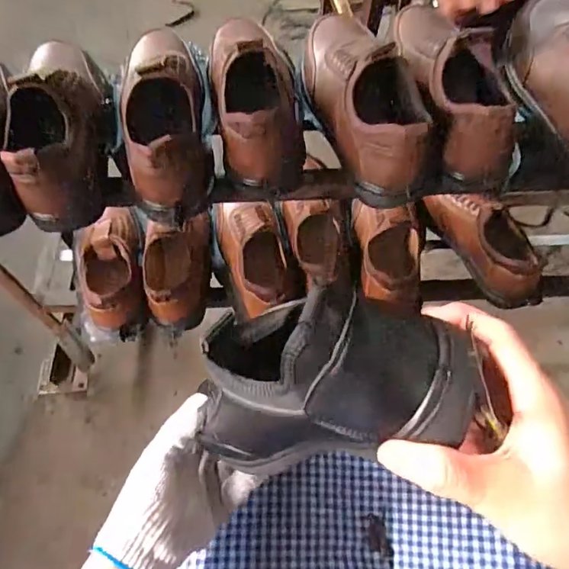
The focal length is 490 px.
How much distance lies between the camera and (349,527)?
47.6cm

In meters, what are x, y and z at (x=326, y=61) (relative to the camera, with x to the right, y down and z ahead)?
(0.049, -0.260, 0.577)

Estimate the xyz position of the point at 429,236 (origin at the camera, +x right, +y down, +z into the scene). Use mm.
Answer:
(257, -86, 875)

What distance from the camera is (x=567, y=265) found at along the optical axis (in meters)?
1.18

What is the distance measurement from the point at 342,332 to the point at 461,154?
0.36 meters

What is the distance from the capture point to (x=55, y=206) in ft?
1.69

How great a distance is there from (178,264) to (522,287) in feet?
1.67

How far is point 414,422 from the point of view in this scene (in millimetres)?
233

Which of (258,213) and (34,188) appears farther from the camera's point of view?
(258,213)

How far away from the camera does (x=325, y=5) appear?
51.71 inches

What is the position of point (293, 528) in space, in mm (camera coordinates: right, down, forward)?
(8, 230, 466)

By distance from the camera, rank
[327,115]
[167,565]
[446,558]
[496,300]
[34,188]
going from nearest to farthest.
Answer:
[167,565], [446,558], [34,188], [327,115], [496,300]

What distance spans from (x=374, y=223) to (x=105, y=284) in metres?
0.42

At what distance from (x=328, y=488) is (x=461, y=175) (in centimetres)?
34.7

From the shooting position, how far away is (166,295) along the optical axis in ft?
2.32

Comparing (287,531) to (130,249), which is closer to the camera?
(287,531)

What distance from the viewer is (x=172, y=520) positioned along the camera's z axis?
388 millimetres

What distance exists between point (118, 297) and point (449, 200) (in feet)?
1.78

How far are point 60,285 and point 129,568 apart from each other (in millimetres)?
614

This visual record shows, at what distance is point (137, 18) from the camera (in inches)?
68.59

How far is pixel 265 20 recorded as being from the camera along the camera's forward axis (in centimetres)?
166.9

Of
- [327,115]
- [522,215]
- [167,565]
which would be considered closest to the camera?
[167,565]

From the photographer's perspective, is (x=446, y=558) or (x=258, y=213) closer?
(x=446, y=558)
